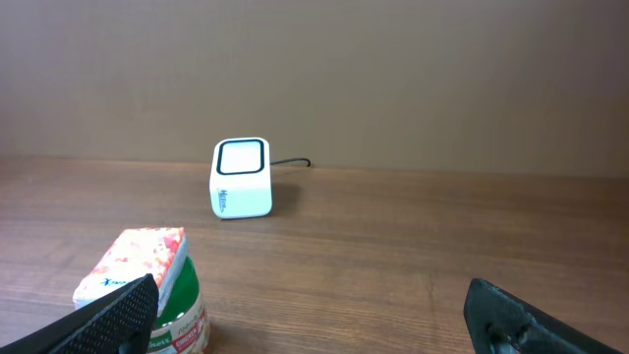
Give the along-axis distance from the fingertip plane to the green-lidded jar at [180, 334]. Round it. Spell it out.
ten centimetres
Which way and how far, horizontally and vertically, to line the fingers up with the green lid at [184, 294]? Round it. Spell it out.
ten centimetres to the left; eleven centimetres down
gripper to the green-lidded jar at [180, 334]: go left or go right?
left
